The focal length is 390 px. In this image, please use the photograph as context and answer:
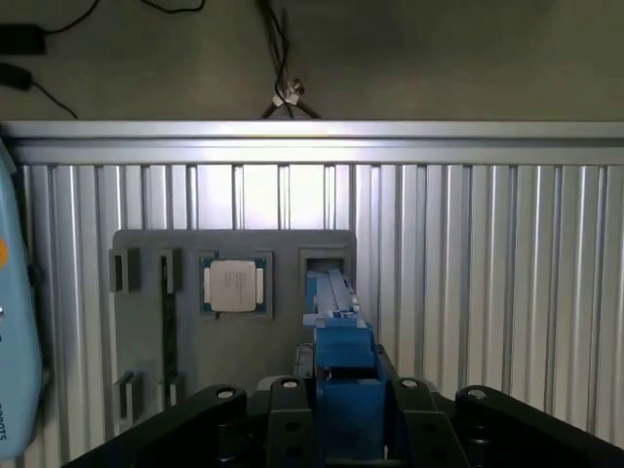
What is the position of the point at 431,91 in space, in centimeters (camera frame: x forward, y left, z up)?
(112.6, -35.4, 43.5)

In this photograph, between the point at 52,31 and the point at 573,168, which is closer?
the point at 573,168

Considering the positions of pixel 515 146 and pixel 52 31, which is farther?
pixel 52 31

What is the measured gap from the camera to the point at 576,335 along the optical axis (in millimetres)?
339

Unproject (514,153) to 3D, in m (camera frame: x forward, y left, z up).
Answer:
(0.330, -0.176, 0.074)

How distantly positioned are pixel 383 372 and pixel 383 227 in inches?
8.79

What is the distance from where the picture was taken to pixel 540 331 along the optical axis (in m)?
0.338

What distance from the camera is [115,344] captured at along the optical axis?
33.1 cm

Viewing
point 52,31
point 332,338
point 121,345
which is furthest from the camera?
point 52,31

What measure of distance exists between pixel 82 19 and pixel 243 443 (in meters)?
1.382

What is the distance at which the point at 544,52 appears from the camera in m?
1.133

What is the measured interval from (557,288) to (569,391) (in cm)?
9.5

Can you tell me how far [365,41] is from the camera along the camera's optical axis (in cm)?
111.6

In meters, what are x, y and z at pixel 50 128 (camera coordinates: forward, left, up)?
(0.321, 0.221, 0.093)

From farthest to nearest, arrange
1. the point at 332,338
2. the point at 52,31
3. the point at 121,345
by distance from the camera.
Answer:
the point at 52,31
the point at 121,345
the point at 332,338

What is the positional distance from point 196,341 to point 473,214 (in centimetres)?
26.3

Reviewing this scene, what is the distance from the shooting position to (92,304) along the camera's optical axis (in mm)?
329

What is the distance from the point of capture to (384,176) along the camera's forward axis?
330 mm

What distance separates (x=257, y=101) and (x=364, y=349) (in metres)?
1.104

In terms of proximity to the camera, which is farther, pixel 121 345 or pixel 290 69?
pixel 290 69

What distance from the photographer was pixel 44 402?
0.333m

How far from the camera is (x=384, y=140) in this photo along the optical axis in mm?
329

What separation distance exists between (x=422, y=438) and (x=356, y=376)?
0.132 feet
